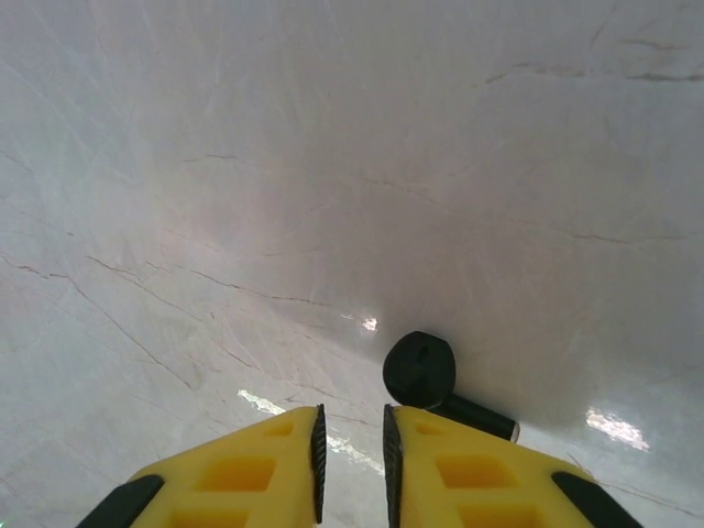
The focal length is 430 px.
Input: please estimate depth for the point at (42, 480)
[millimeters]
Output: 209 millimeters
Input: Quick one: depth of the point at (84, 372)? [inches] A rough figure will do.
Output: 6 inches
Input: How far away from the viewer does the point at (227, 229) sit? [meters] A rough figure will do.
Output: 0.11 meters
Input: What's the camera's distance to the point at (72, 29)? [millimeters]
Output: 114 millimeters
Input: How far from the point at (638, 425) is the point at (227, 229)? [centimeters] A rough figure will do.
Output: 10 centimeters
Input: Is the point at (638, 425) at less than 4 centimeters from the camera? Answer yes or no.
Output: no
